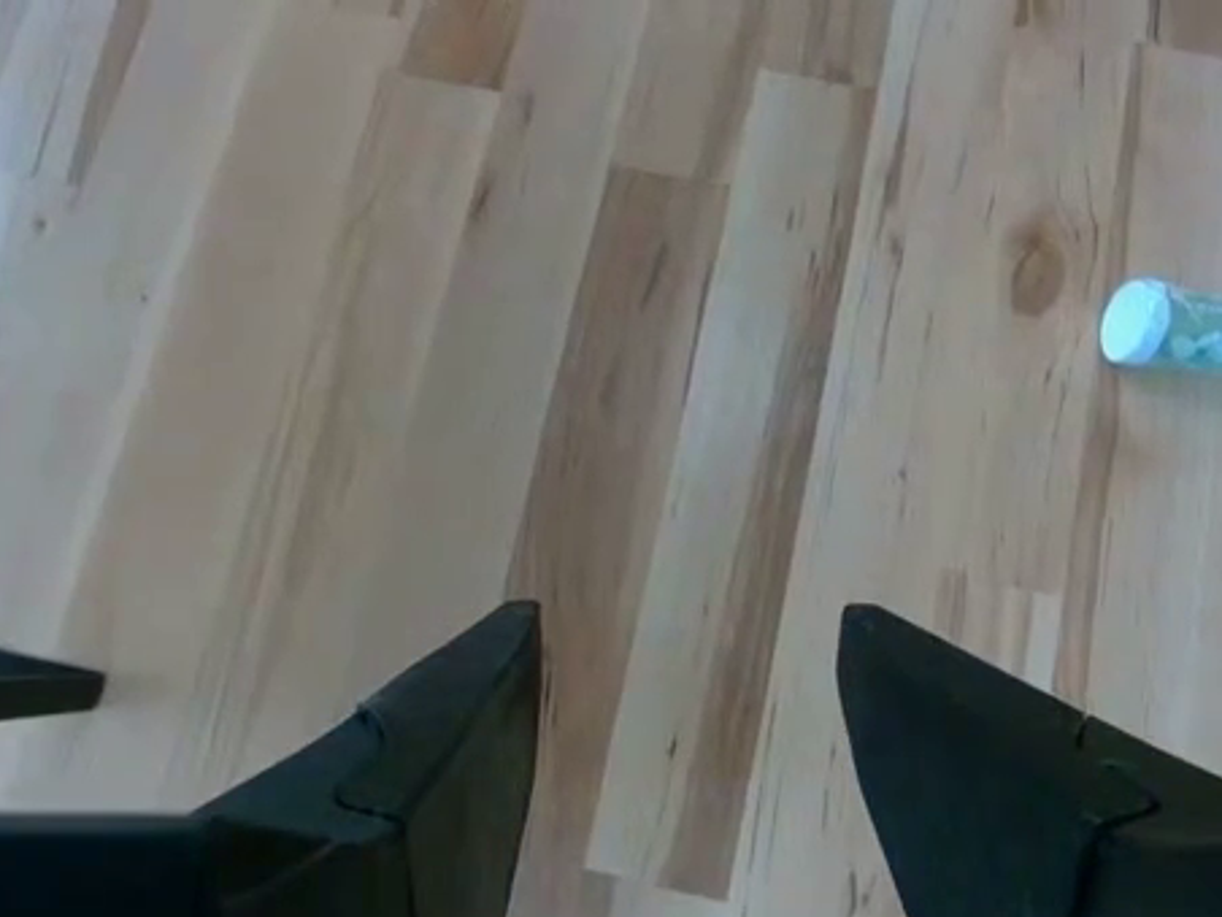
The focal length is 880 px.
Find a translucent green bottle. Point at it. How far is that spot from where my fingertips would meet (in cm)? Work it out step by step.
Where the fingertips would meet: at (709, 647), depth ≈ 11.0 cm
Translucent green bottle: at (1171, 328), depth ≈ 27.3 cm
Ahead = object depth - fingertip depth = 27.3 - 11.0 = 16.3 cm
Right of the fingertips ≈ 16.1 cm
Down from the fingertips ≈ -7.1 cm
Straight-line distance = √(ahead² + right² + down²) = √(16.3² + 16.1² + (-7.1)²) = 24.0 cm
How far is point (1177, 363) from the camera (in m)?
0.286
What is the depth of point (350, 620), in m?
0.273
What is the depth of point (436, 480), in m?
0.283
